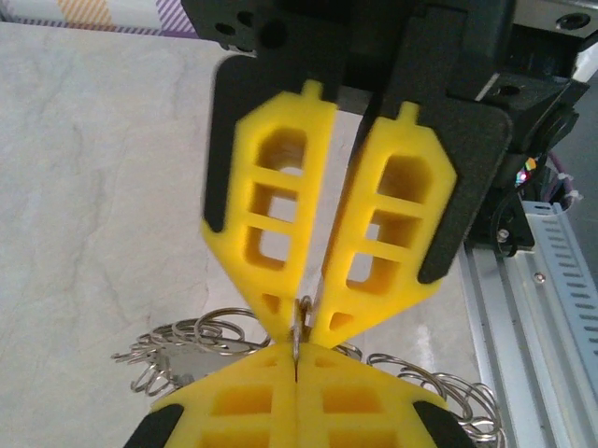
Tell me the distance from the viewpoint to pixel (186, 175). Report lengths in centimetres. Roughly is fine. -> Around 42cm.
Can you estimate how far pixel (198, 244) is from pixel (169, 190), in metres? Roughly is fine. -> Looks like 0.08m.
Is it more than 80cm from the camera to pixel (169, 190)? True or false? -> False.
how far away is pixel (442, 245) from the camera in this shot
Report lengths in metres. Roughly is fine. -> Approximately 0.08m.
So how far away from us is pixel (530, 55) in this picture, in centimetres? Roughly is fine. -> It's roughly 9cm from the lens.
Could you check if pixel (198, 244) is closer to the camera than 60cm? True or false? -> True.
